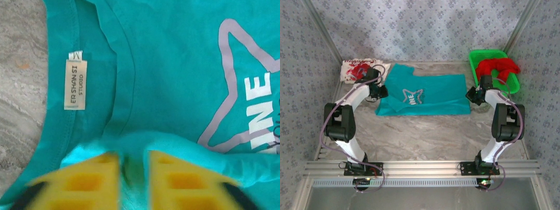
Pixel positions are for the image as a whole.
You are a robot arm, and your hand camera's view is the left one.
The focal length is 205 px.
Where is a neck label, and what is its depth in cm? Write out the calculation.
Position in the image: (75, 80)
Edge pixels: (74, 109), (76, 51)
Size in the image = √((76 - 74)² + (109 - 51)²) = 58 px
Real size ≈ 4.6 cm
Depth = focal length · real size / size in the image = 205 · 4.6 / 58 = 16.3 cm
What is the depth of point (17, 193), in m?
0.153
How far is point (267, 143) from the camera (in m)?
0.216
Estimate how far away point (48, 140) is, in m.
0.158
